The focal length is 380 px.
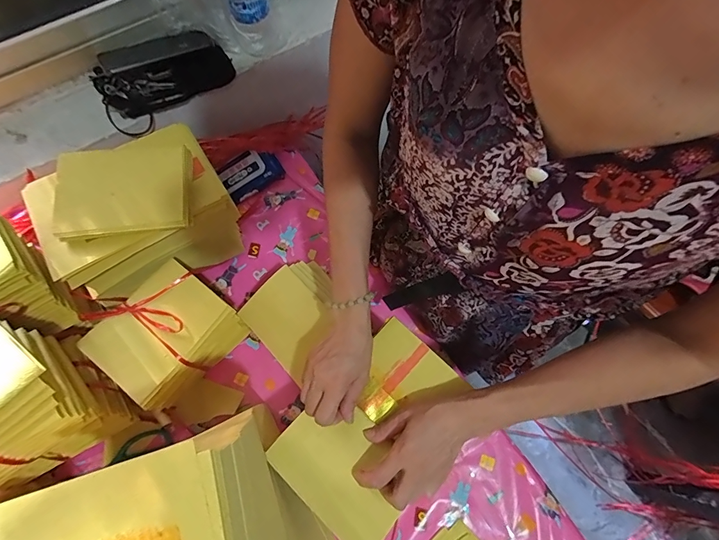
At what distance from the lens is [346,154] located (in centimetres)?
41.2

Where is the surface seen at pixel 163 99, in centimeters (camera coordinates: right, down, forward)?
(-30.9, -26.9, 60.2)

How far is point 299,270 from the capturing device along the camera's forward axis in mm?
592

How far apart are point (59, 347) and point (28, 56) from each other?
1.413 ft

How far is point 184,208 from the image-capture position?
1.632 ft

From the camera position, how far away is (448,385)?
18.27 inches

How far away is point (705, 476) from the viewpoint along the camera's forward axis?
965mm

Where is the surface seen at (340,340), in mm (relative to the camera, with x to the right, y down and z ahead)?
(-23, 84, 456)

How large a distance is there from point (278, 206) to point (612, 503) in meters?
1.34

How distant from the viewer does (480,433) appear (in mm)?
415

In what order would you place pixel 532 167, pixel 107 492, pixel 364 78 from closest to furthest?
pixel 532 167, pixel 107 492, pixel 364 78

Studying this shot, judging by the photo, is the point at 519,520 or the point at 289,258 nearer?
the point at 519,520

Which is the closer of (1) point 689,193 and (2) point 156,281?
(1) point 689,193

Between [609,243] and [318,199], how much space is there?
55.0cm

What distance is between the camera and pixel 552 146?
0.22m

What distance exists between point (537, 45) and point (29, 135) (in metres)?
0.75

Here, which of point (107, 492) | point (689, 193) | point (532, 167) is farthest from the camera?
point (107, 492)

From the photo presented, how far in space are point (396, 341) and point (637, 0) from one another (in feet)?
1.30

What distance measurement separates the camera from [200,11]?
594 mm

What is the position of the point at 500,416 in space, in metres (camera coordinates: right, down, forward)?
(0.150, 0.155, 0.404)

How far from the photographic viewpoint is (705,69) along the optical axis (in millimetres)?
155

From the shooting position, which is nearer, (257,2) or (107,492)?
(107,492)

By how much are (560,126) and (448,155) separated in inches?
2.84
